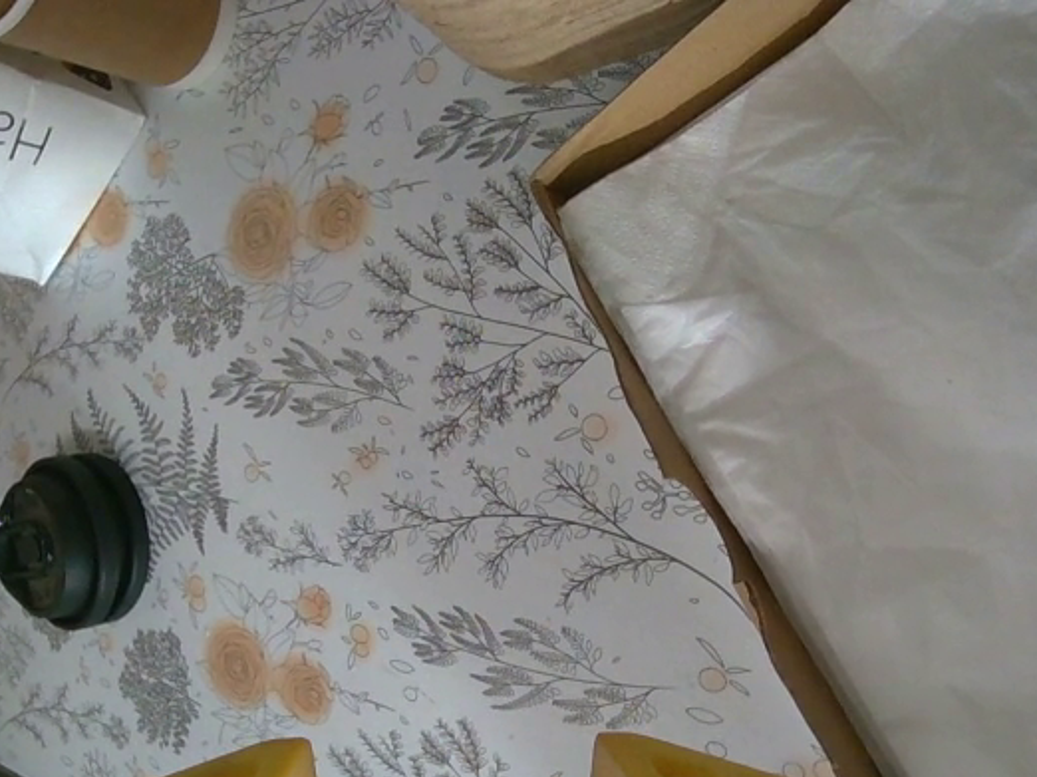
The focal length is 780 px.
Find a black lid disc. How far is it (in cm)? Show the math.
Position in the image: (66, 541)
Edges: (68, 454), (68, 628)
Size in the image = 628 − 454 = 174 px
Real size ≈ 8.8 cm
Depth = focal length × real size / size in the image = 780 × 8.8 / 174 = 39.4 cm
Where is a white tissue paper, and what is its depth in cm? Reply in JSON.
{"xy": [837, 338], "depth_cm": 19.5}
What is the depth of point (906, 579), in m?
0.19
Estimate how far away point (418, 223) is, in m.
0.29
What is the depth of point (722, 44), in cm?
19.1
